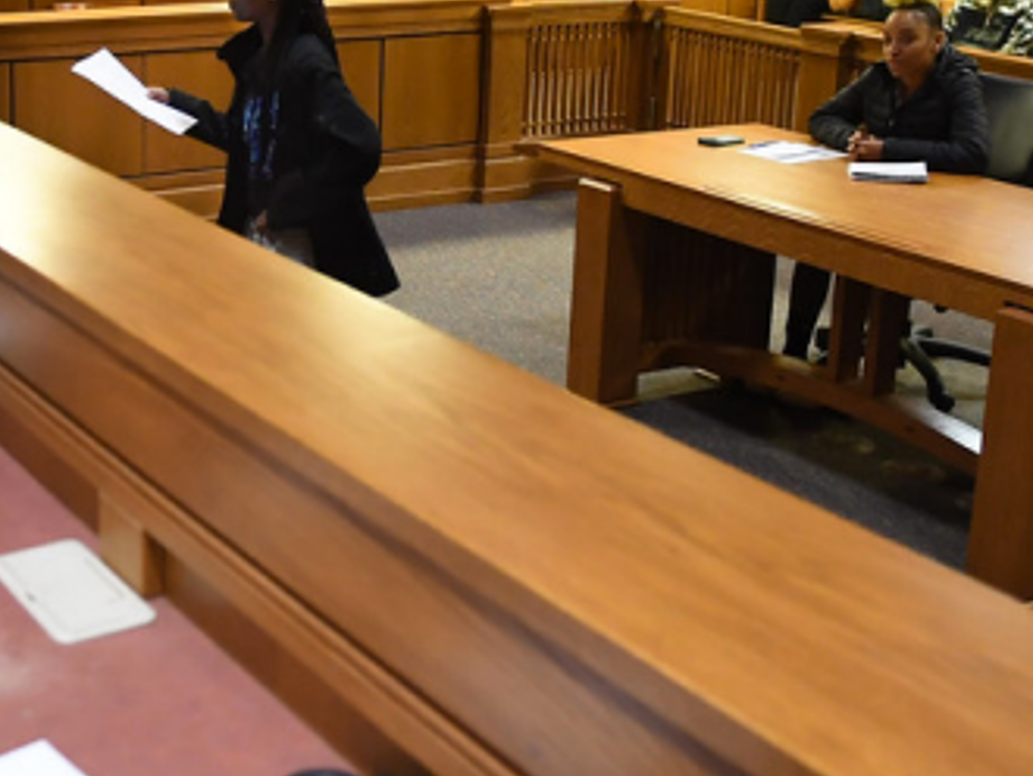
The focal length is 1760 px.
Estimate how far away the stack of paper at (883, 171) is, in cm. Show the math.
Edge pixels: (848, 173), (928, 173)
True span ~ 22.2 cm
Apparent span = 928 - 848 = 80 px
Distance = focal length * true span / apparent span = 1760 * 22.2 / 80 = 488.4 cm
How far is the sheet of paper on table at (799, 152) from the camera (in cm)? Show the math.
Edge pixels: (742, 152), (840, 152)
True span ~ 29.1 cm
Apparent span = 840 - 742 = 98 px
Distance = focal length * true span / apparent span = 1760 * 29.1 / 98 = 522.6 cm
